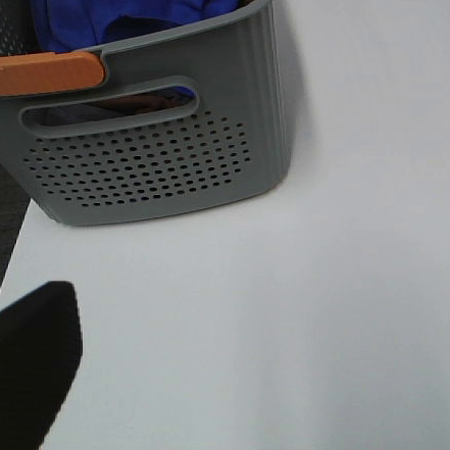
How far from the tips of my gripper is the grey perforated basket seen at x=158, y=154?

0.289 m

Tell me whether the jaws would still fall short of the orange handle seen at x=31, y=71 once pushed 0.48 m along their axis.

No

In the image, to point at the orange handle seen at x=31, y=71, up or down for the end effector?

Up

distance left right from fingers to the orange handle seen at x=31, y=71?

Left 0.146 m

